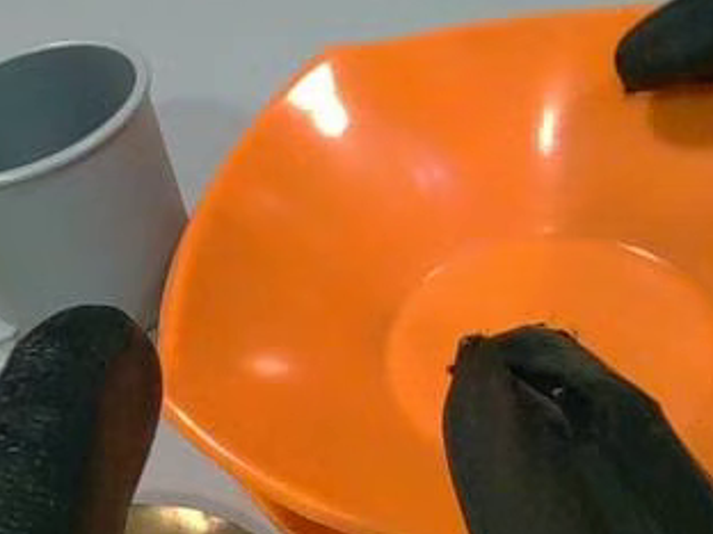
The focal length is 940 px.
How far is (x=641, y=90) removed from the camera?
27.9cm

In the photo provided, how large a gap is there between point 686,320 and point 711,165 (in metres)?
0.046

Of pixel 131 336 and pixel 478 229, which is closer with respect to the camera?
pixel 131 336

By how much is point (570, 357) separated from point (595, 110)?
0.221 meters

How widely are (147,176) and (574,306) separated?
0.129 m

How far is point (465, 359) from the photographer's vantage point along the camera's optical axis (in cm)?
10.1

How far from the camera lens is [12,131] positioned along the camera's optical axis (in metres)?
0.305

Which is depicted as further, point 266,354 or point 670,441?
point 266,354

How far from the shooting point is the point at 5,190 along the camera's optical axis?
0.243 metres

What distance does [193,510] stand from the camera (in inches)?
9.37

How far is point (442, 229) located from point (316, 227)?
0.040m

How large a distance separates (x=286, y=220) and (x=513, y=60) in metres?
0.087

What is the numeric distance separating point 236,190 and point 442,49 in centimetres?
8.2

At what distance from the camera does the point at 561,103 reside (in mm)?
296

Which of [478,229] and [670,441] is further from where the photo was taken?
[478,229]

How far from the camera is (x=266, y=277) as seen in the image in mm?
264

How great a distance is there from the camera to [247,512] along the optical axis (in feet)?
0.790

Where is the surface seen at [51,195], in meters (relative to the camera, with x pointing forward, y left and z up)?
(0.249, 0.084, 0.020)

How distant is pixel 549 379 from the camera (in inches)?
3.23

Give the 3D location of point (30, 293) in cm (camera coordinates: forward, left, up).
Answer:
(26.8, 9.7, -0.8)

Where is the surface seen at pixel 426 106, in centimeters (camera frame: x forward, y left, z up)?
(30.2, -2.1, 5.1)
